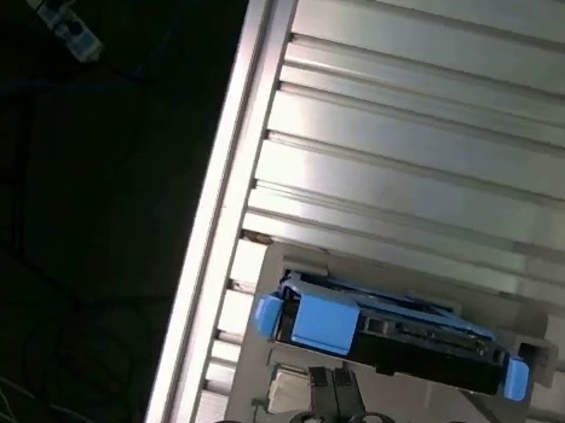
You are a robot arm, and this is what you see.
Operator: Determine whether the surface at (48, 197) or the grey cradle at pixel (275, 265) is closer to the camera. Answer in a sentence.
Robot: The nearer one is the grey cradle at pixel (275, 265).
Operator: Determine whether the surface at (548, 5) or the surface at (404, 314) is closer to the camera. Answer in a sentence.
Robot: The nearer one is the surface at (404, 314).
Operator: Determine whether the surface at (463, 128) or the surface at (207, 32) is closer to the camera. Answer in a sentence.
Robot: The nearer one is the surface at (463, 128).
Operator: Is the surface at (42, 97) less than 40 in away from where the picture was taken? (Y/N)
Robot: N
